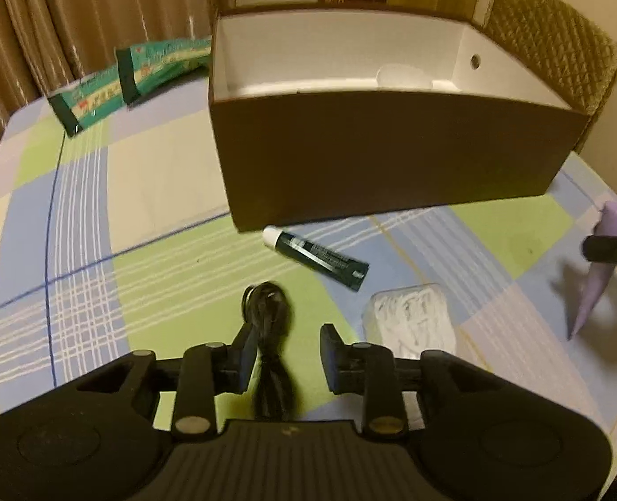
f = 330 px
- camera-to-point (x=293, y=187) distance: 23.2 cm
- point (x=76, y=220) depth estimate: 26.2 cm
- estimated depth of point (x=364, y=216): 27.7 cm
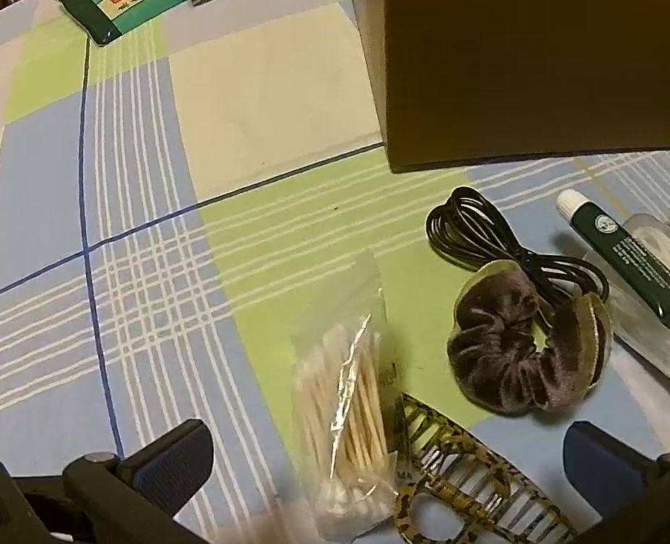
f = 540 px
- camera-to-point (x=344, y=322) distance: 19.1 cm
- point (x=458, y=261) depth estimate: 26.2 cm
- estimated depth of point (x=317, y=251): 27.4 cm
